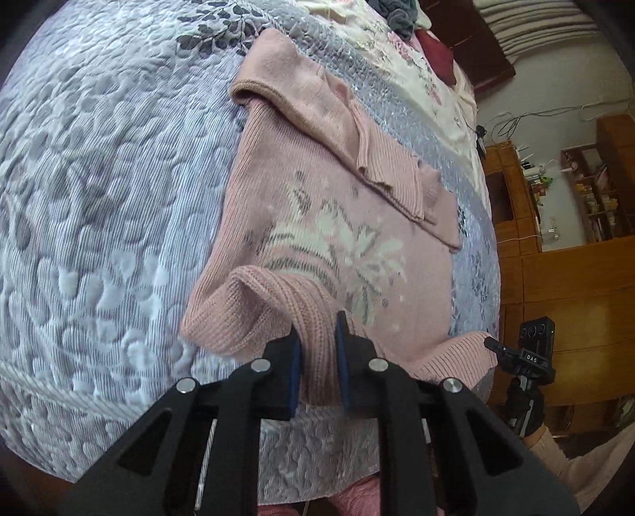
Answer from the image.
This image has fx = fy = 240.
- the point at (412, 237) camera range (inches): 14.7
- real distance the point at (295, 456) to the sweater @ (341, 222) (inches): 9.8
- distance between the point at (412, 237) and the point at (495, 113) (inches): 88.7
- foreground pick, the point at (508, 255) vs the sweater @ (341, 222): sweater @ (341, 222)
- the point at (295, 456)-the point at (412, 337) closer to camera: point at (295, 456)
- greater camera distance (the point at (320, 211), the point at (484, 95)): point at (484, 95)
